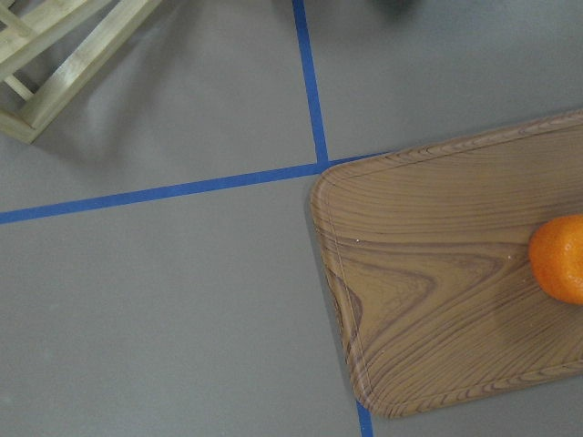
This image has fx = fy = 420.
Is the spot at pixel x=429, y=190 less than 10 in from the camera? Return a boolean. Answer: false
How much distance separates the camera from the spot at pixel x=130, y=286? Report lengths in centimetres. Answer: 36.9 cm
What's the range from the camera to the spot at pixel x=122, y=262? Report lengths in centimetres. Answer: 37.0 cm
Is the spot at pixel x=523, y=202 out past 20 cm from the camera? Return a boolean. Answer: true
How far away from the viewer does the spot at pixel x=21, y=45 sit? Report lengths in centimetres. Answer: 29.3 cm
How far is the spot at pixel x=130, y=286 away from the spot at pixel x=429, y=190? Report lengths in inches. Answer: 10.7 in
